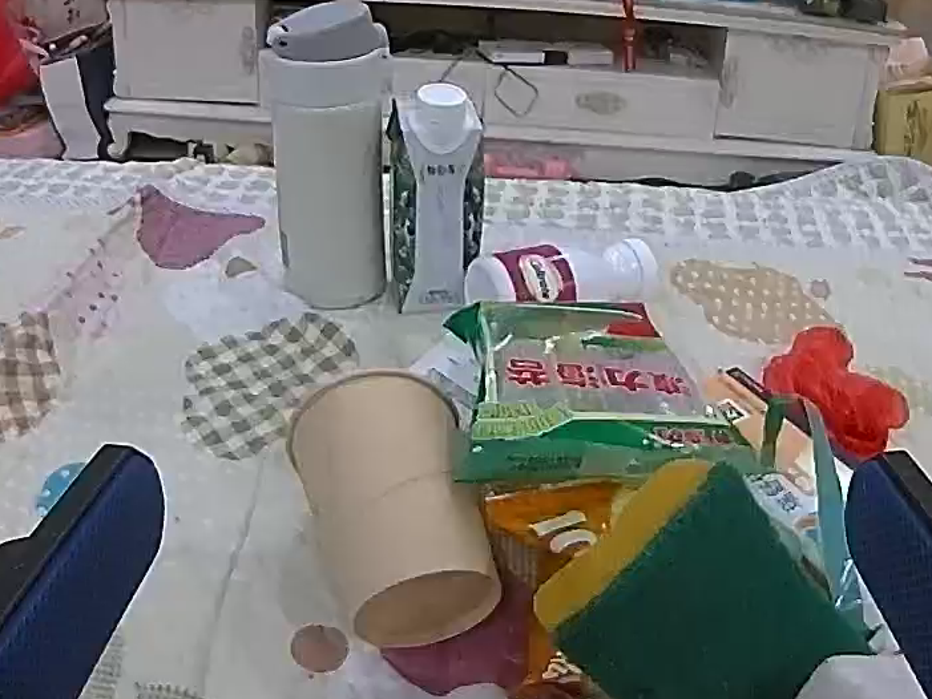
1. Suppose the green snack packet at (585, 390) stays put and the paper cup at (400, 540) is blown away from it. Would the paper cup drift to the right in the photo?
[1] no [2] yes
[1]
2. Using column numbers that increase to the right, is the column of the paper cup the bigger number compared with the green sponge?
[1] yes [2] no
[2]
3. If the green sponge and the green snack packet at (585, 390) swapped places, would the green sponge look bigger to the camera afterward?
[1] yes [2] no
[2]
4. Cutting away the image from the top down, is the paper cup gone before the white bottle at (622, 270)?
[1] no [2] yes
[1]
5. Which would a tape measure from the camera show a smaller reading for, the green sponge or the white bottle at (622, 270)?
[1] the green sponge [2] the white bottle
[1]
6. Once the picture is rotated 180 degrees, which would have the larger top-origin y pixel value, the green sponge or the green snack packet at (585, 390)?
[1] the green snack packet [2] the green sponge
[1]
